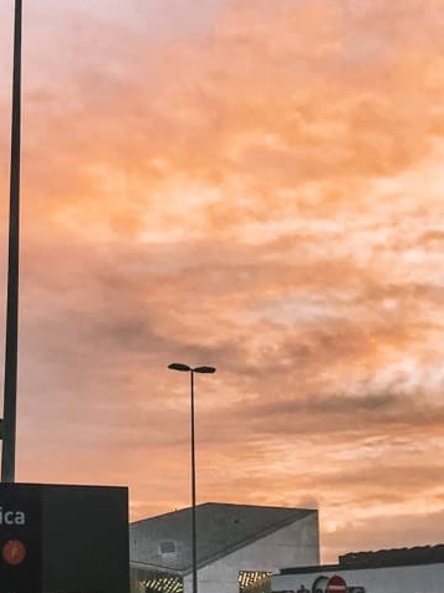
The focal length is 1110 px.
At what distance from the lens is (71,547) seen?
32.4 ft

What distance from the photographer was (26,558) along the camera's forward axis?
9714mm

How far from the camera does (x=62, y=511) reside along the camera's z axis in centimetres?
995

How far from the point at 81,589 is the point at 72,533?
509 millimetres

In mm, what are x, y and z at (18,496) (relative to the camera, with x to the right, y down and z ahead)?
(-1844, 1812, 9901)

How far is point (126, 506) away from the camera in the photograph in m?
10.2

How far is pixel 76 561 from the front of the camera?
9862 mm

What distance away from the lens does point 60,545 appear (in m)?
9.85

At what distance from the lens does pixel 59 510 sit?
32.6 ft

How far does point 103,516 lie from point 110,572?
509 mm

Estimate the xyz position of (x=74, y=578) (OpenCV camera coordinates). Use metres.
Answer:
(-1.33, 2.53, 9.80)

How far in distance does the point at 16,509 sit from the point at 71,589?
0.88 meters

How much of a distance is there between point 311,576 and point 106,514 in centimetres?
4274

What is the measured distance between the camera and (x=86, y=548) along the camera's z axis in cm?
989

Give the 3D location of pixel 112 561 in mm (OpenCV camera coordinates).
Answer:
(-996, 2415, 9976)

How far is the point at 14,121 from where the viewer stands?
19882 mm
